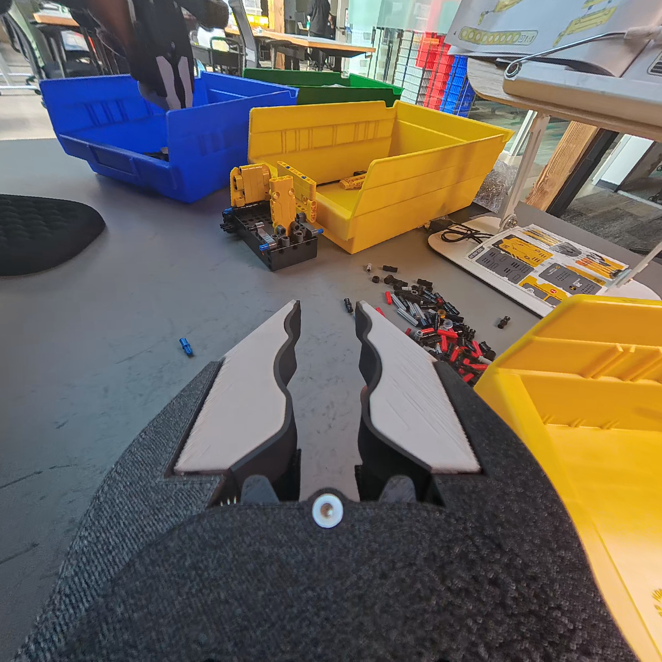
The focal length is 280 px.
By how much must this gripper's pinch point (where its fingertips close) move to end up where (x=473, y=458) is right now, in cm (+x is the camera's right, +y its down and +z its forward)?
(3.3, 4.4, -8.8)

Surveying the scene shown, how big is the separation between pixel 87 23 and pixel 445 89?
199.15 inches

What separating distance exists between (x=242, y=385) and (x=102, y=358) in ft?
0.608

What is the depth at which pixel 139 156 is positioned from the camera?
34.1 centimetres

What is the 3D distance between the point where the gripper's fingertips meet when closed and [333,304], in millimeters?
112

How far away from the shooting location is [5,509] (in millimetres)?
140

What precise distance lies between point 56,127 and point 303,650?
58.0cm

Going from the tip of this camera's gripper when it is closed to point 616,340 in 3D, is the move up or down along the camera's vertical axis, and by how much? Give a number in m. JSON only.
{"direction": "down", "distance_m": 0.019}

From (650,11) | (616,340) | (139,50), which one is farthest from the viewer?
(139,50)

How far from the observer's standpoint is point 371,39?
4475 millimetres

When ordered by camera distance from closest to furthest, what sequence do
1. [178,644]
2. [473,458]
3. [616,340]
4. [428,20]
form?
[178,644], [473,458], [616,340], [428,20]

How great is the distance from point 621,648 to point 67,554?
19.4 cm

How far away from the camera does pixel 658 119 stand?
19.0 centimetres

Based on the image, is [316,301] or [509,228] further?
[509,228]

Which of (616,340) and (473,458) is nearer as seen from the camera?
(473,458)

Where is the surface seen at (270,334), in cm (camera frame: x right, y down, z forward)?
(-2.3, 0.1, 10.7)

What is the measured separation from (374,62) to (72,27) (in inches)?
174.85

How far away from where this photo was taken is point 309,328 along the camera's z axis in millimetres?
242

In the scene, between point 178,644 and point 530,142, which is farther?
point 530,142

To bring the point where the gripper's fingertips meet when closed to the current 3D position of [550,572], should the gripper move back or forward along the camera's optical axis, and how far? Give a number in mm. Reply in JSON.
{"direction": "back", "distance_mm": 105}

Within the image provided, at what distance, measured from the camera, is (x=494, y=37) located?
260mm

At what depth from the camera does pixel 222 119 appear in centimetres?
35.7

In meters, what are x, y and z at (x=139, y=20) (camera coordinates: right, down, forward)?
(-0.230, -0.374, 0.334)

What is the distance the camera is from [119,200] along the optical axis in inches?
14.54

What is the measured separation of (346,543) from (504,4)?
1.380 ft

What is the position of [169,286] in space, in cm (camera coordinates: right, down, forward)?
(-15.3, -4.3, 26.4)

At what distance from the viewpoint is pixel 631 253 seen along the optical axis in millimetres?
384
